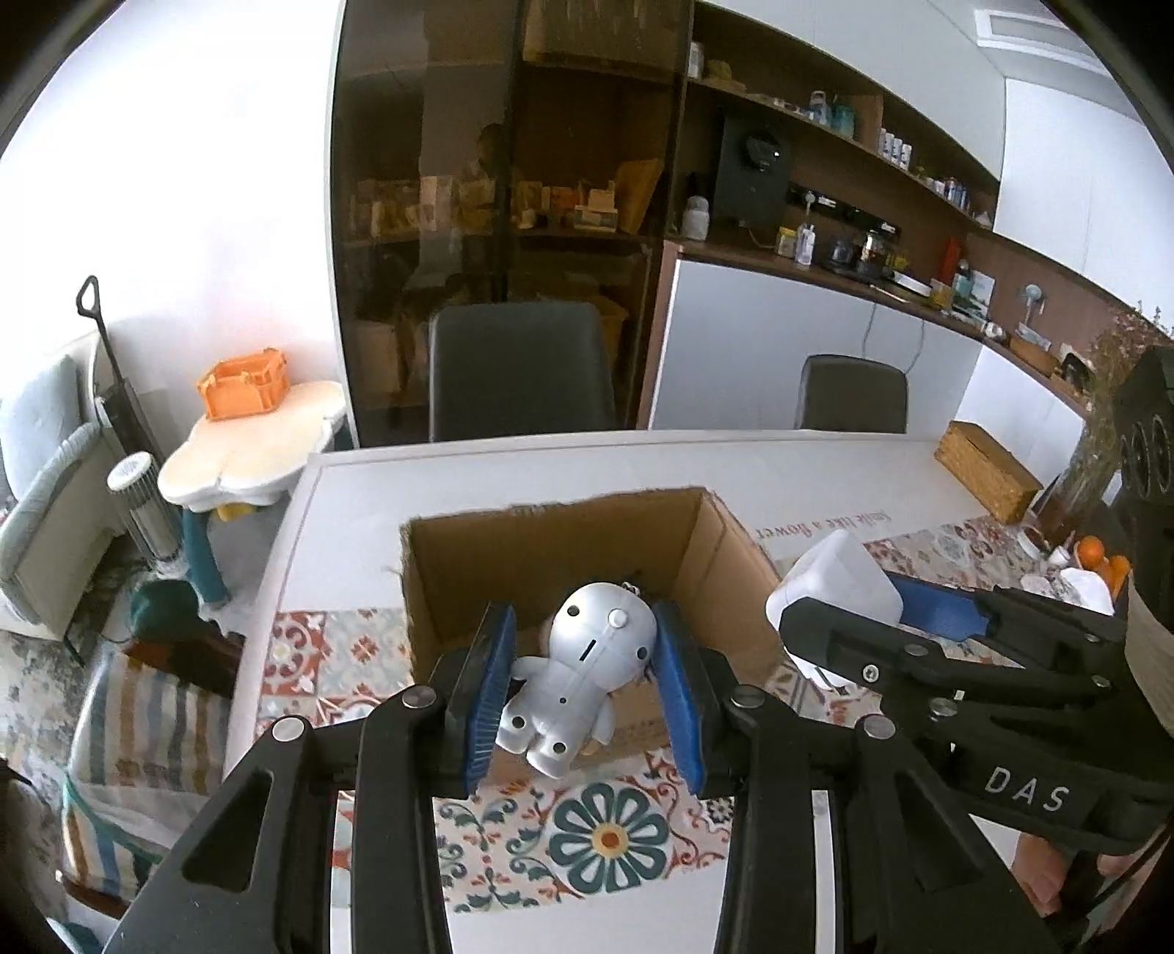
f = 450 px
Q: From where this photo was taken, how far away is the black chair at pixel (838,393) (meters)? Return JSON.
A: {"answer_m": 0.784}
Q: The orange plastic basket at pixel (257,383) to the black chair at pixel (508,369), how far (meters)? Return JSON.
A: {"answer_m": 0.858}
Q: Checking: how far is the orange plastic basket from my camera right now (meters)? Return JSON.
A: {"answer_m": 1.072}
